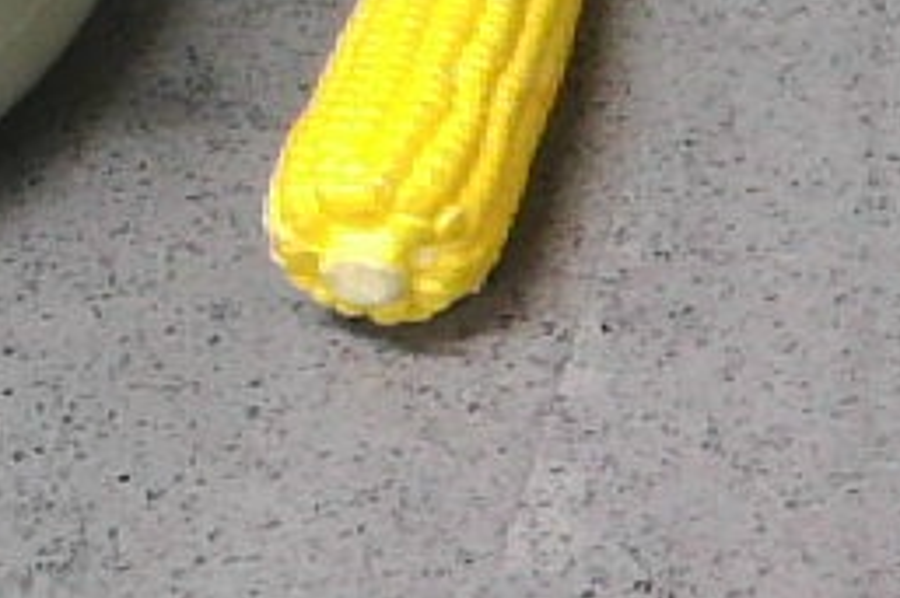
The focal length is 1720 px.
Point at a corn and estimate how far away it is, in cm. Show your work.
Pixel: (404, 169)
Edges: (353, 8), (555, 88)
Apparent size = sqrt((555 - 353)^2 + (88 - 8)^2) = 217 px
Real size: about 4.7 cm
Distance = focal length * real size / apparent size = 1720 * 4.7 / 217 = 37.3 cm
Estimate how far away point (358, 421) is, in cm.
36.0
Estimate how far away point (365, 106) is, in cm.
35.2
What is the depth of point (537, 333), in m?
0.374
